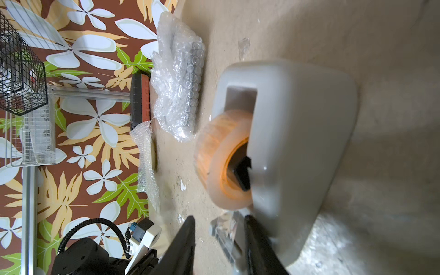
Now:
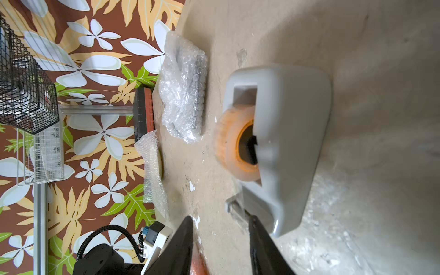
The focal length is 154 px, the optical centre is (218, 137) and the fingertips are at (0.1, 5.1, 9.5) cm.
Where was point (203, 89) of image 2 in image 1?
[199, 82]
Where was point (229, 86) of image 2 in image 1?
[222, 84]
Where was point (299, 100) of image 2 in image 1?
[315, 114]
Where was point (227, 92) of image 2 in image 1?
[219, 92]
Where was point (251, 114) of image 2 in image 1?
[246, 127]
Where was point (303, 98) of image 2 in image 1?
[322, 111]
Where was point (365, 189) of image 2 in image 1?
[391, 241]
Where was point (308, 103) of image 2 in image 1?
[326, 119]
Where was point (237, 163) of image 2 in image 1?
[221, 191]
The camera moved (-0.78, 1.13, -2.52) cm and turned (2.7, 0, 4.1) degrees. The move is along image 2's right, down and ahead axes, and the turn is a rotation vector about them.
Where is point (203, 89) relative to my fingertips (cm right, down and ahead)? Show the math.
Same point in image 1: (199, 82)
Lens distortion: small
Corrected for the turn = (199, 82) rotated by (-2.7, 0, -4.1) degrees = (196, 92)
Shift in x = 196 − 203 = -7 px, too small to triangulate
Estimated depth ≈ 22.9 cm
Right of the camera ≈ -2.2 cm
Down from the camera ≈ -6.6 cm
From the fingertips = (right, down, depth) − fingertips = (-2.2, -6.6, 22.9) − (0.1, 5.1, 9.5) = (-2.3, -11.7, 13.4) cm
Between the fingers? no
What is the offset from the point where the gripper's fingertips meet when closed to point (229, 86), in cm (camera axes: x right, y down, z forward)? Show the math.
Same point in image 1: (222, 84)
Lens distortion: small
Corrected for the turn = (222, 84) rotated by (-2.7, 0, -4.1) degrees = (218, 92)
Shift in x = 218 − 229 = -11 px
Pixels from centre = 218 − 218 = 0 px
Depth = (focal length × move right − pixels from centre × move ahead) ÷ shift = (154 × (-0.78) − 0 × (-2.52)) ÷ (-11) = (-120.12 − 0) ÷ (-11) = -120.12 ÷ (-11) = 10.9 cm
Right of the camera ≈ 0.8 cm
Down from the camera ≈ -3.4 cm
From the fingertips = (right, down, depth) − fingertips = (0.8, -3.4, 10.9) − (0.1, 5.1, 9.5) = (0.7, -8.5, 1.4) cm
Between the fingers? no
